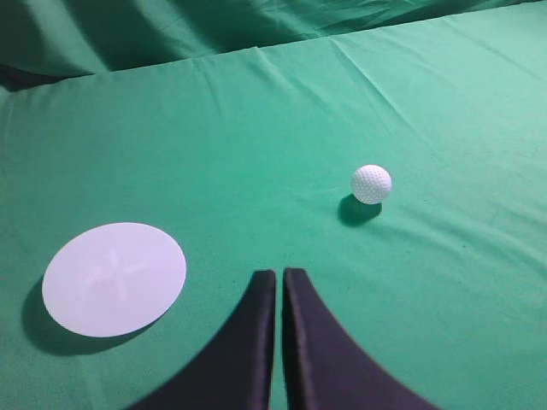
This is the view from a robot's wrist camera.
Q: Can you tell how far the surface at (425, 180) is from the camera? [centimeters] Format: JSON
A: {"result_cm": 45.4}
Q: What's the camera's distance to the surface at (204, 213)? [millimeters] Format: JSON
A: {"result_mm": 434}
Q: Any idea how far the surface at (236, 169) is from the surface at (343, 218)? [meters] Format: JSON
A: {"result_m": 0.139}
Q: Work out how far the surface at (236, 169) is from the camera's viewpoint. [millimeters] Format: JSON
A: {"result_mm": 483}
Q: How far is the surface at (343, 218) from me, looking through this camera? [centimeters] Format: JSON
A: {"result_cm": 42.0}
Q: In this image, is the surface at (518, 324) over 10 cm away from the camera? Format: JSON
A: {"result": true}
